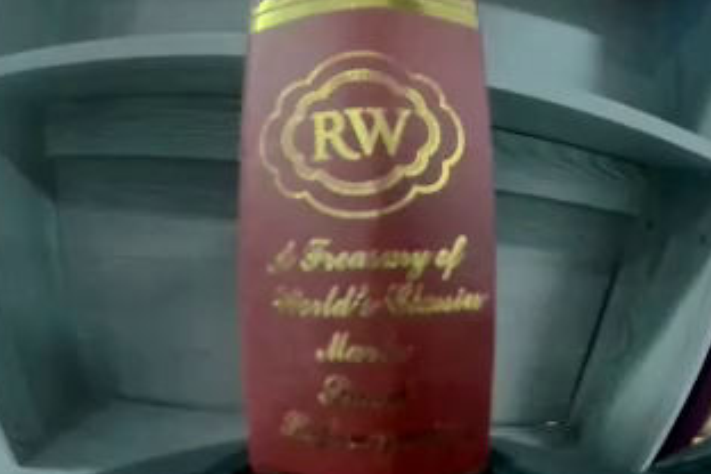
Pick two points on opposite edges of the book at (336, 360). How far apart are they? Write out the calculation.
Actual size: about 5.1 cm
Endpoints: (242, 360), (491, 360)
Apparent size = 491 - 242 = 249 px
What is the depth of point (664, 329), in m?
0.27
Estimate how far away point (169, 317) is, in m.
0.32
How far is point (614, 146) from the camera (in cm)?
24.1
